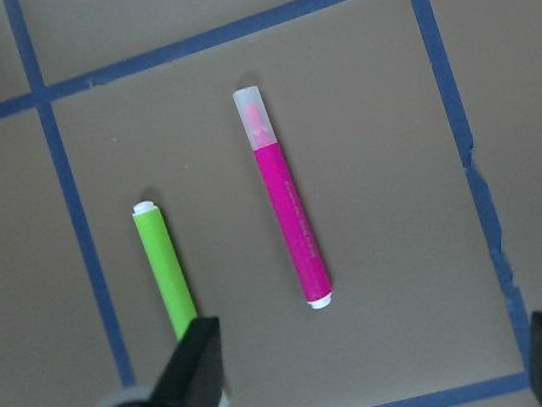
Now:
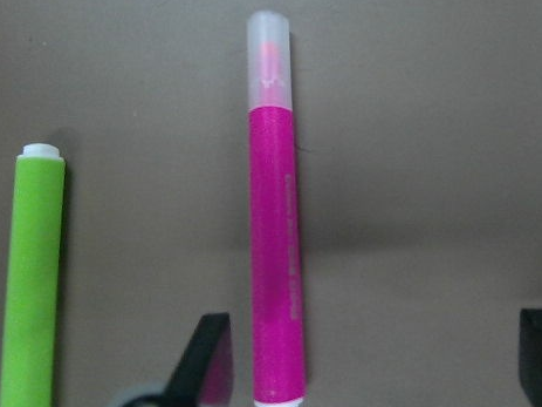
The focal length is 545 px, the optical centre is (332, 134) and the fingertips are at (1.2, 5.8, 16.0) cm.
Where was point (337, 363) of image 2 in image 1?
[344, 269]
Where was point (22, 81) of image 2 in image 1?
[112, 166]
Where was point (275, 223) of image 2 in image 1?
[289, 211]
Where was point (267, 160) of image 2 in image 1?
[273, 178]
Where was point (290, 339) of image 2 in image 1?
[316, 267]
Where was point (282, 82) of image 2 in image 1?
[266, 128]
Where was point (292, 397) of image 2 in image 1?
[325, 293]
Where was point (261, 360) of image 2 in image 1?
[304, 282]
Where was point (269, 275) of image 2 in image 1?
[294, 238]
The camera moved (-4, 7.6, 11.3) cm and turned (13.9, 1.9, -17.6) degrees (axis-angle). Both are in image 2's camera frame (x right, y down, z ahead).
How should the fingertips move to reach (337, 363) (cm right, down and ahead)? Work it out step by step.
Match in image 1: (344, 269)
Lens distortion: small
Corrected for the turn = (344, 269) rotated by (-13.9, -1.9, 17.6) degrees = (259, 414)
Disparity in x = 259 - 337 = -78 px
Pixels from centre = 259 - 332 = -73 px
Depth = (focal length × move right - pixels from centre × move ahead) / disparity = (545 × (-4) - (-73) × 11.3) / (-78) = (-2180 - (-824.9)) / (-78) = -1355.1 / (-78) = 17.4 cm
Right of the camera = (x - centre x) × depth / focal length = (337 - 332) × 17.4 / 545 = 0.2 cm
Down from the camera = (y - centre y) × depth / focal length = (363 - 134) × 17.4 / 545 = 7.3 cm
From the fingertips = (right, down, depth) - fingertips = (0.2, 7.3, 17.4) - (1.2, 5.8, 16.0) = (-1.0, 1.5, 1.4) cm
Would the fingertips close on that exact spot? maybe
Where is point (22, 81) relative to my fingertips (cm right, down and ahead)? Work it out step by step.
Match in image 1: (112, 166)
Lens distortion: small
Corrected for the turn = (112, 166) rotated by (-13.9, -1.9, 17.6) degrees = (64, 227)
Disparity in y = 227 - 81 = 146 px
Pixels from centre = 227 - 134 = 93 px
Depth = (focal length × move down - pixels from centre × move ahead) / disparity = (545 × 7.6 - 93 × 11.3) / 146 = (4142 - 1050.9) / 146 = 3091.1 / 146 = 21.2 cm
Right of the camera = (x - centre x) × depth / focal length = (22 - 332) × 21.2 / 545 = -12.1 cm
Down from the camera = (y - centre y) × depth / focal length = (81 - 134) × 21.2 / 545 = -2.1 cm
From the fingertips = (right, down, depth) - fingertips = (-12.1, -2.1, 21.2) - (1.2, 5.8, 16.0) = (-13.3, -7.9, 5.2) cm
Would the fingertips close on that exact spot? no
